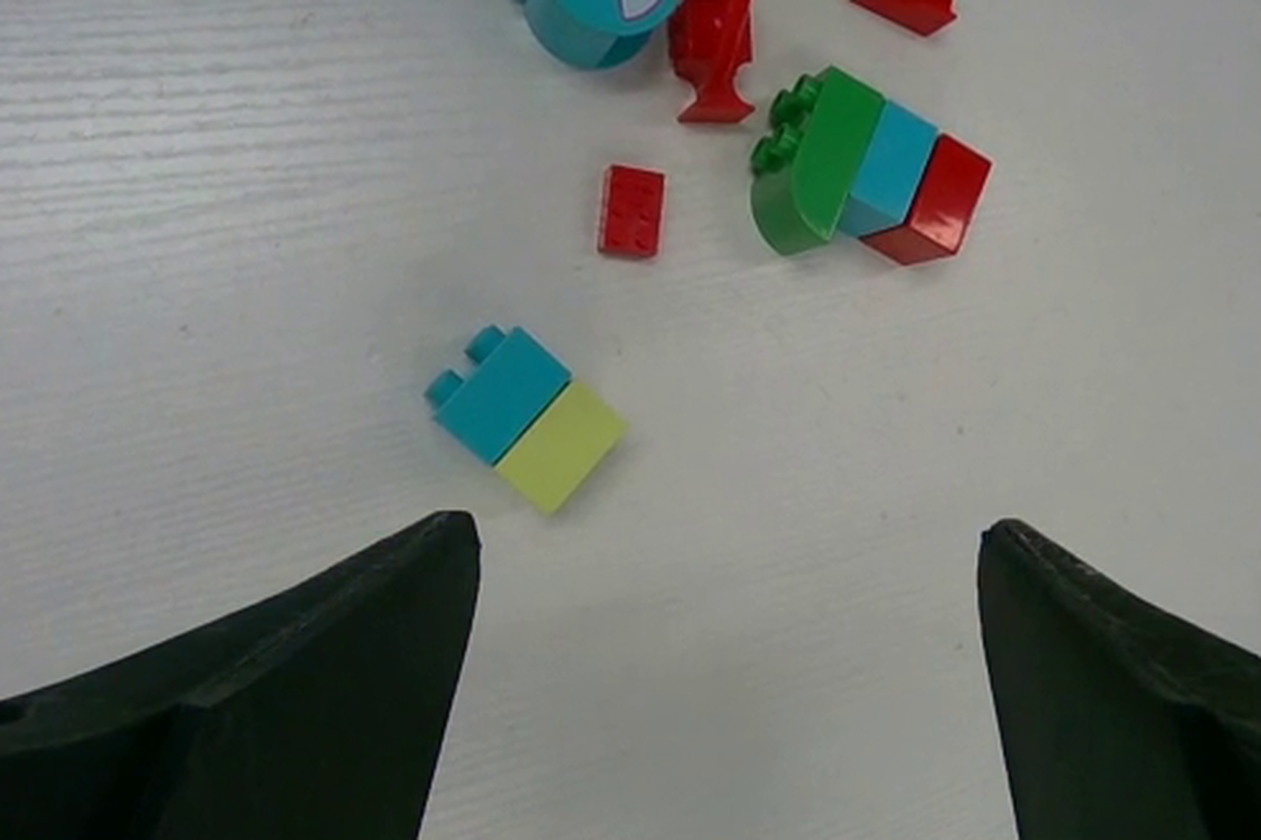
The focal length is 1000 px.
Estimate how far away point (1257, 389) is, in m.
0.380
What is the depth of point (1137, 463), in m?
0.360
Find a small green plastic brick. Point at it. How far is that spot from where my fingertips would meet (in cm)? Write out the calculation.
Where the fingertips would meet: at (721, 537), depth ~ 14.9 cm
Small green plastic brick: at (805, 164), depth ~ 27.7 cm
Forward = object depth - fingertip depth = 27.7 - 14.9 = 12.8 cm
Right of the fingertips ~ 1.8 cm
Down from the fingertips ~ -8.9 cm
Total distance = sqrt(forward**2 + right**2 + down**2) = sqrt(12.8**2 + 1.8**2 + (-8.9)**2) = 15.7 cm
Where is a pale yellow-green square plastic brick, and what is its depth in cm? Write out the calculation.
Pixel: (573, 435)
Opposite edges: (521, 494), (603, 402)
Size in pixels = sqrt((603 - 521)**2 + (494 - 402)**2) = 123 px
True size ~ 3.1 cm
Distance = focal length * true size / size in pixels = 1000 * 3.1 / 123 = 25.2 cm
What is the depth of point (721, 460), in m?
0.303
